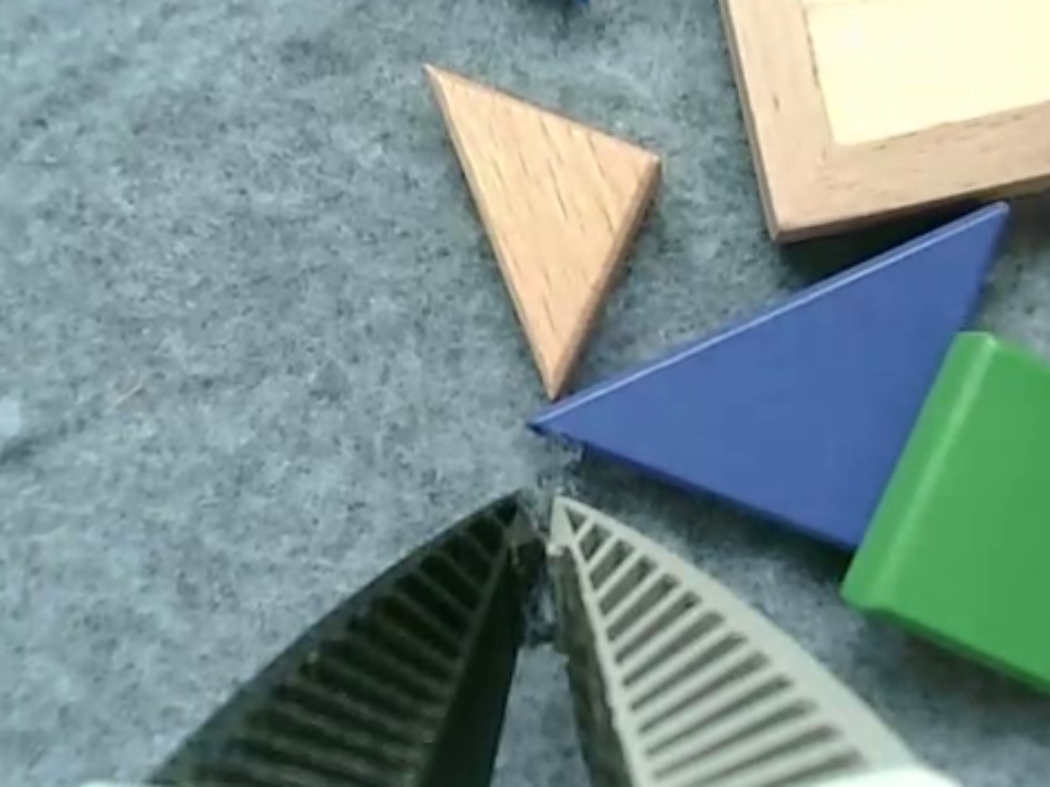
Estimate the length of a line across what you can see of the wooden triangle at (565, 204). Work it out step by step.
Physical span ≈ 2.4 cm
Edge pixels: (486, 234), (659, 169)
Apparent span = sqrt((659 - 486)^2 + (234 - 169)^2) = 185 px
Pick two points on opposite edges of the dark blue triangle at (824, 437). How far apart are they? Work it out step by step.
Physical span ≈ 2.9 cm
Edge pixels: (768, 314), (866, 528)
Apparent span = sqrt((866 - 768)^2 + (528 - 314)^2) = 235 px
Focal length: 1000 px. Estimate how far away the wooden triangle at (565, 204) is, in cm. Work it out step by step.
Depth = focal length * physical span / apparent span = 1000 * 2.4 / 185 = 13.0 cm
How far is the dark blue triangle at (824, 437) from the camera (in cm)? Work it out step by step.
Depth = focal length * physical span / apparent span = 1000 * 2.9 / 235 = 12.3 cm
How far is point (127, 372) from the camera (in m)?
0.143
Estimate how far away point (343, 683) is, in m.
0.094
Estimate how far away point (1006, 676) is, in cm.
13.0
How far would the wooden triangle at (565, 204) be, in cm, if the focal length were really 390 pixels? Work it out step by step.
Depth = focal length * physical span / apparent span = 390 * 2.4 / 185 = 5.1 cm
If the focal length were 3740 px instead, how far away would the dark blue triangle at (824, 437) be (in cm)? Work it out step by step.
Depth = focal length * physical span / apparent span = 3740 * 2.9 / 235 = 46.2 cm
